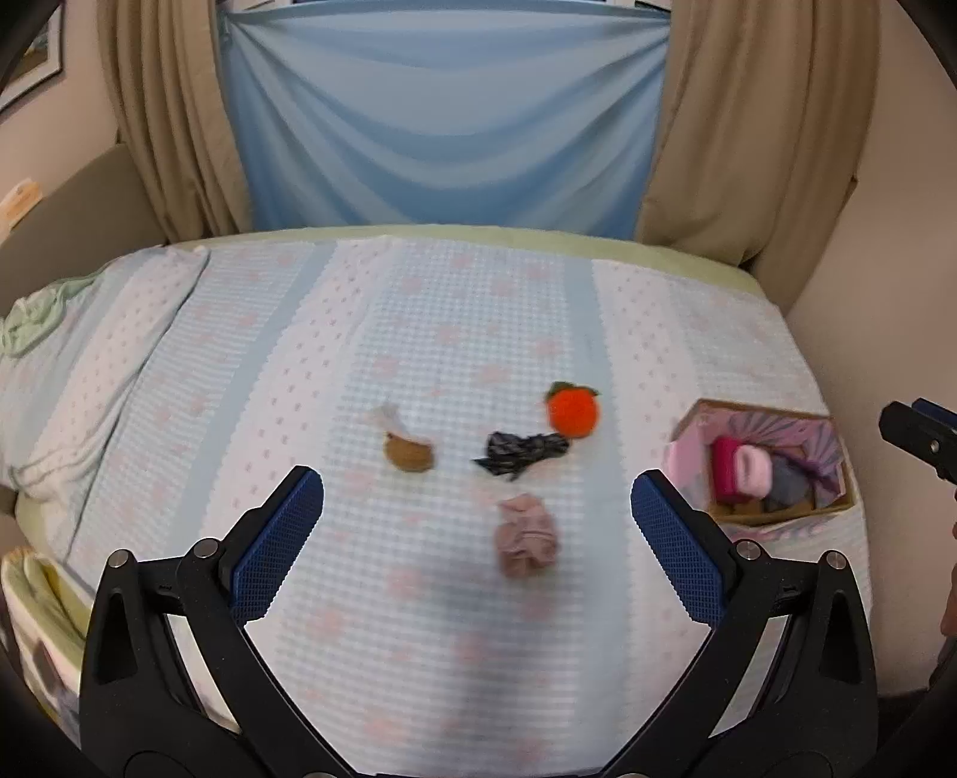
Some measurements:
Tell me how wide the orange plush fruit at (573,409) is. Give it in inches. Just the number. 3.1
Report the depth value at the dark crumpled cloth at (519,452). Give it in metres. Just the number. 0.469
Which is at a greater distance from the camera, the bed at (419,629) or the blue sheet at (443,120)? blue sheet
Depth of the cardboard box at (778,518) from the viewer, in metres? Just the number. 0.347
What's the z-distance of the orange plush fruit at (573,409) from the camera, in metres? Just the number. 0.485
